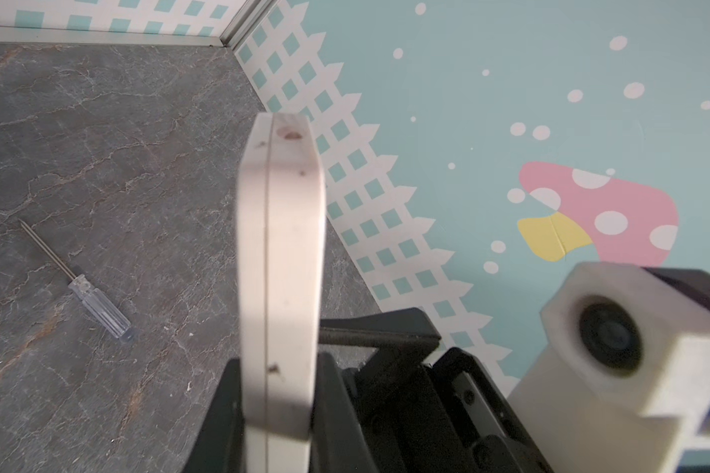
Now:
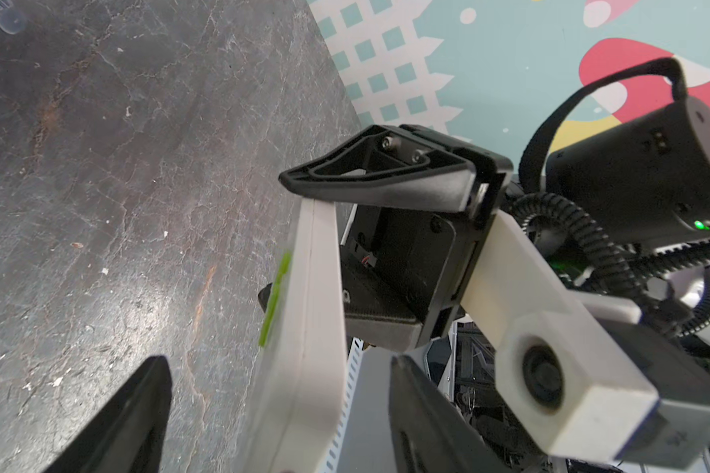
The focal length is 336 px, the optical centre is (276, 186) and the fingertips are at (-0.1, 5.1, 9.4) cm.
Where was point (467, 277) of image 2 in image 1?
out of view
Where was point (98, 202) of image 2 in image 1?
out of view
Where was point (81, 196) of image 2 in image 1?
[143, 472]
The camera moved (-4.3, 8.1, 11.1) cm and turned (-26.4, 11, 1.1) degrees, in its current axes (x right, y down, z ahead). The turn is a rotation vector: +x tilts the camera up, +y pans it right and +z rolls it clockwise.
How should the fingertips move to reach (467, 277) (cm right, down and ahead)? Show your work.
Same point in image 1: out of view, so can't triangulate
Depth by eye: about 16.9 cm
Right of the camera: about 9.6 cm
Down from the camera: about 4.3 cm
From the fingertips = (right, down, depth) - fingertips = (9.6, 4.3, 16.9) - (-0.1, 5.1, 9.4) = (9.7, -0.8, 7.5) cm
Would closing now pinch that exact spot? no
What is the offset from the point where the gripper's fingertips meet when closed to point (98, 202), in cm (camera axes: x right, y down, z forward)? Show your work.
Same point in image 1: out of view, so can't triangulate
Depth by eye: about 23.6 cm
Right of the camera = (x - centre x) * depth / focal length = (98 - 276) * 23.6 / 336 = -12.5 cm
Down from the camera = (y - centre y) * depth / focal length = (202 - 186) * 23.6 / 336 = 1.1 cm
From the fingertips = (right, down, depth) - fingertips = (-12.5, 1.1, 23.6) - (-0.1, 5.1, 9.4) = (-12.4, -4.0, 14.2) cm
Would closing now pinch that exact spot? no
